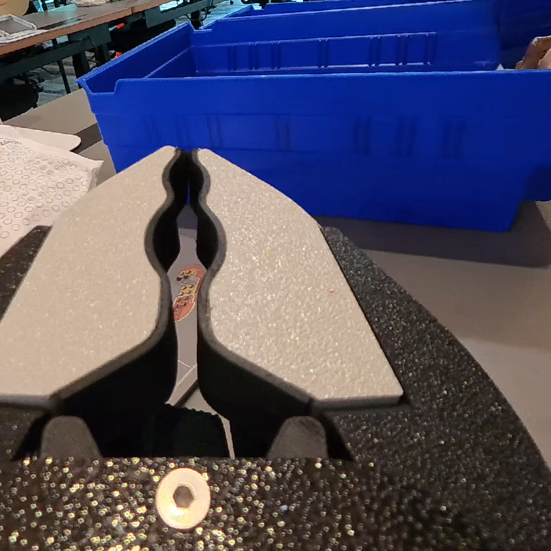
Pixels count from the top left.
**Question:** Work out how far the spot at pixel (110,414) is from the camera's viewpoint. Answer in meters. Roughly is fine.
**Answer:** Close to 0.07 meters.

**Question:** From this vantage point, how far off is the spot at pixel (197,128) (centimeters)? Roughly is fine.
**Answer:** Approximately 28 centimeters.

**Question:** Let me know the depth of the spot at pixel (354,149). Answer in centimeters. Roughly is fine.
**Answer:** It's 27 centimeters away.

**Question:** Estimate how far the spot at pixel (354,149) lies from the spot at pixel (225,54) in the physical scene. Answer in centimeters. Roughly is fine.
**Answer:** Close to 24 centimeters.

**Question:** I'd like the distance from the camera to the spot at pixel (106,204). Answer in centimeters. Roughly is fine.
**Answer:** Depth: 9 centimeters.

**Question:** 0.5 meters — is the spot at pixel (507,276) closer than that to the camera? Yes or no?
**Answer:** yes

